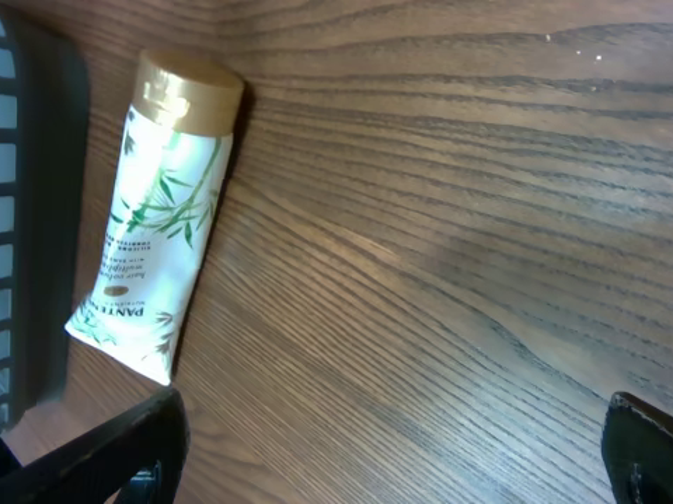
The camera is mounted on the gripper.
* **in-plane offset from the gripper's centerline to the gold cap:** 9.3 cm left, 5.2 cm up.
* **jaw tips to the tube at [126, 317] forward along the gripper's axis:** 15.1 cm.
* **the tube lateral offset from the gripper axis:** 15.6 cm left.
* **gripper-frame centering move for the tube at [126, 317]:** 15.6 cm left, 7.5 cm down.
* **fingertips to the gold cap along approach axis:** 14.5 cm.
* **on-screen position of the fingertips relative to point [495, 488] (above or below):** Above.
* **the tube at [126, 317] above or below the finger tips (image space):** Above.
